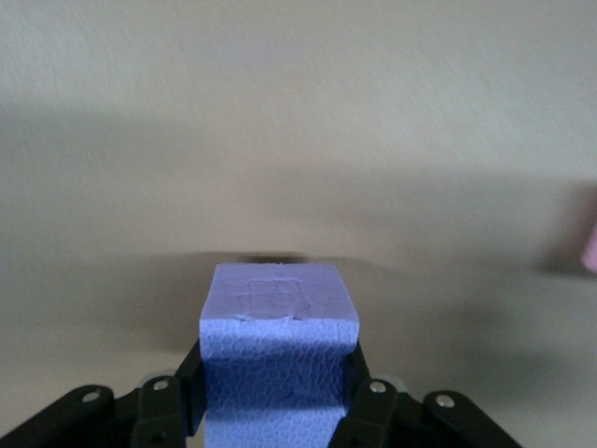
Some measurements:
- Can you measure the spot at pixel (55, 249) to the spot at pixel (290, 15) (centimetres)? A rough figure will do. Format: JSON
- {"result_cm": 17}
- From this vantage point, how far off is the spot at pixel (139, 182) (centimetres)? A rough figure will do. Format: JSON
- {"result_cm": 19}
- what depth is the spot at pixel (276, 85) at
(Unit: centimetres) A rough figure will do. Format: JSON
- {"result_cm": 18}
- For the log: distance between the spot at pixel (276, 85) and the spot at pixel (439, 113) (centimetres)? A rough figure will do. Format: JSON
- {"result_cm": 9}
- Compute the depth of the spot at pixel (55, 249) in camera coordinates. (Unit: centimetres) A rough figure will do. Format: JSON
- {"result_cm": 19}
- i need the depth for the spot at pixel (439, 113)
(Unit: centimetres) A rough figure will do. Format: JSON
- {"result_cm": 20}
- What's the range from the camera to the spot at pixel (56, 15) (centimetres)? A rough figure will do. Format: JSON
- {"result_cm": 16}
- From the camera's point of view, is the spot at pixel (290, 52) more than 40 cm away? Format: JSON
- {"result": false}
